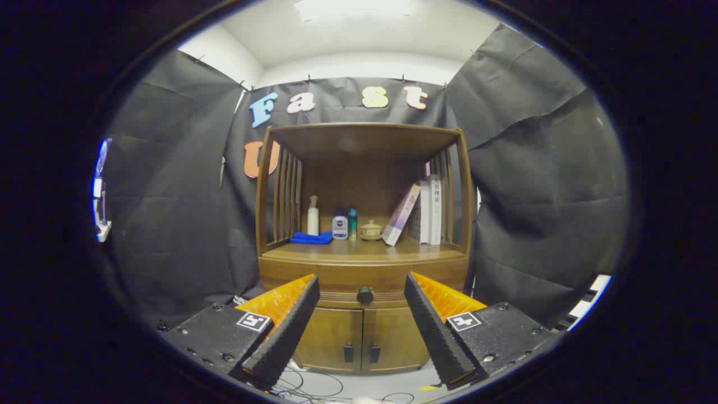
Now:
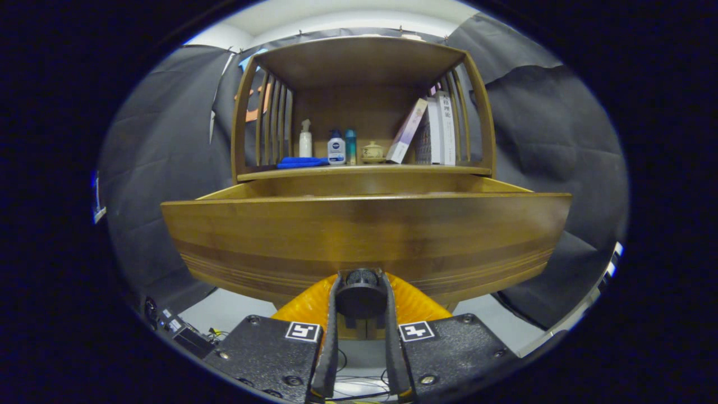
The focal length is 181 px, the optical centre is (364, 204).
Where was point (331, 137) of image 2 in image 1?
[336, 215]
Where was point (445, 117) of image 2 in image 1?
[435, 202]
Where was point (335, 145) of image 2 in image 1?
[339, 222]
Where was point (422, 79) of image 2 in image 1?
[419, 156]
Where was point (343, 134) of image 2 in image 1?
[346, 212]
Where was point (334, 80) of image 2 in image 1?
[341, 158]
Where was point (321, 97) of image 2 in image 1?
[329, 172]
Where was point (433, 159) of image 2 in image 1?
[421, 240]
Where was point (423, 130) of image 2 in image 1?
[415, 212]
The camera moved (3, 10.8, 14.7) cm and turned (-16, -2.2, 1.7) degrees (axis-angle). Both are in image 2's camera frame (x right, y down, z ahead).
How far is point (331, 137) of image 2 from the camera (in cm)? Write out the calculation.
In image 1: (336, 215)
Lens distortion: too large to triangulate
Estimated depth ≈ 60.5 cm
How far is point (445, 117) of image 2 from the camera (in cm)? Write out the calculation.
In image 1: (435, 202)
Lens distortion: too large to triangulate
Estimated depth ≈ 44.1 cm
